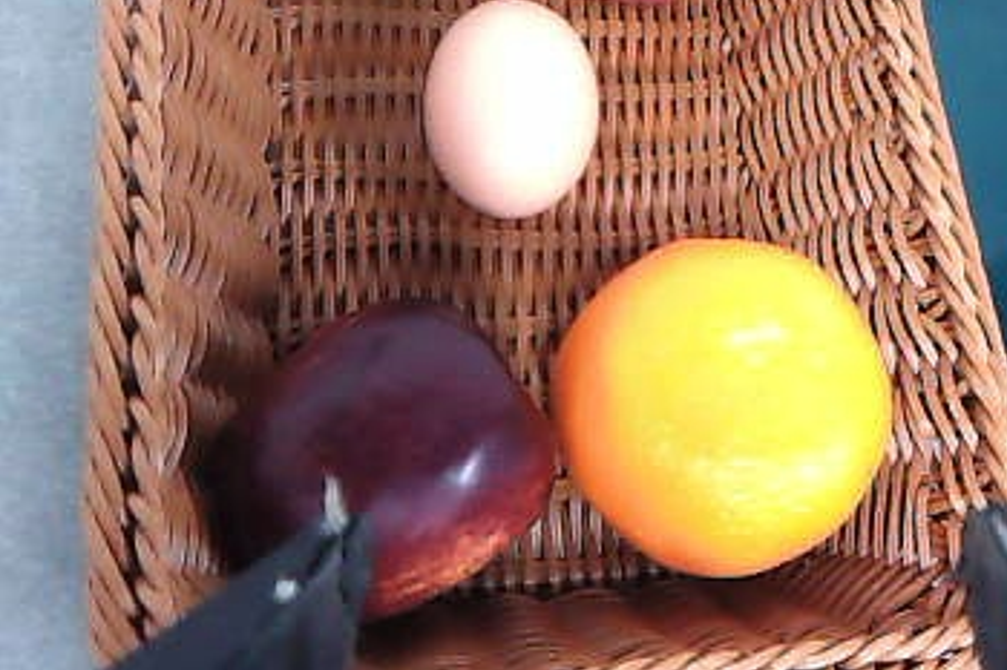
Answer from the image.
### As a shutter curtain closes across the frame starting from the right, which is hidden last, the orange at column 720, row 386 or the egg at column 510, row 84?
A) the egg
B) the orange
A)

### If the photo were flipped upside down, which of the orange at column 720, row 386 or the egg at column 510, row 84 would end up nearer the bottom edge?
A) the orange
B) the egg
B)

